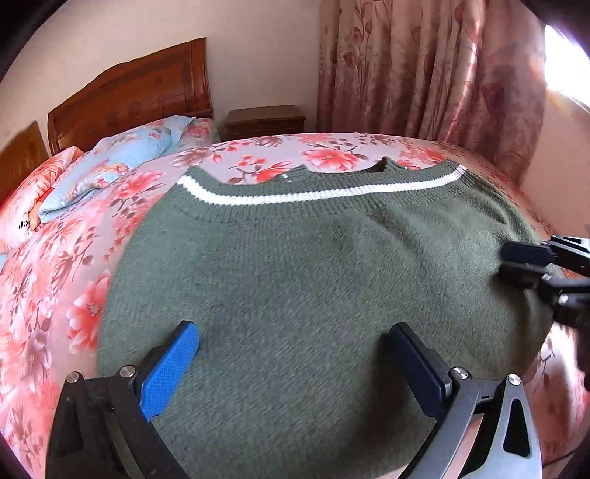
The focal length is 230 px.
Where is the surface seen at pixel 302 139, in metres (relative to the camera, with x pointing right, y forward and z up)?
(0.016, 0.336, 0.191)

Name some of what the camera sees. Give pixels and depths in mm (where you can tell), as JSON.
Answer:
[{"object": "folded blue blanket", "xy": [122, 158], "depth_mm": 564}, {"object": "dark nightstand", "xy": [265, 120], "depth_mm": 1113}, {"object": "dark green knitted sweater", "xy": [305, 280], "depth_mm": 129}, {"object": "wooden headboard", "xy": [136, 95], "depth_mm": 922}, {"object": "bed", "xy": [55, 265]}]

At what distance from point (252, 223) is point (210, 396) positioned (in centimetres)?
12.3

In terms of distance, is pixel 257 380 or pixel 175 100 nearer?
pixel 257 380

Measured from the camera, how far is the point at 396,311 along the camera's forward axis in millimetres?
113

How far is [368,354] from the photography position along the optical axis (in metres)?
0.099

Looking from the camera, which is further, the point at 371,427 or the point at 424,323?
the point at 424,323

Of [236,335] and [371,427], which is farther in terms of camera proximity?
[236,335]

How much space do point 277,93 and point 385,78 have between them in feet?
3.039

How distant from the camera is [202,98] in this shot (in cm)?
110.6

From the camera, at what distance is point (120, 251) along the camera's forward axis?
0.180 metres

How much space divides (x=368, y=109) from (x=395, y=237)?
2.920ft

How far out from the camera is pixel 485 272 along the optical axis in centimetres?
12.7

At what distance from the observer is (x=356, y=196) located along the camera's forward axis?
0.192 metres

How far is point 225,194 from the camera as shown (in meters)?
0.189

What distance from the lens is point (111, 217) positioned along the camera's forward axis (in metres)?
0.218

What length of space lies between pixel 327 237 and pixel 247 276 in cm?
6.0

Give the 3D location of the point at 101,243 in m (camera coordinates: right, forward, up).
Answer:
(-0.215, 0.187, 0.015)
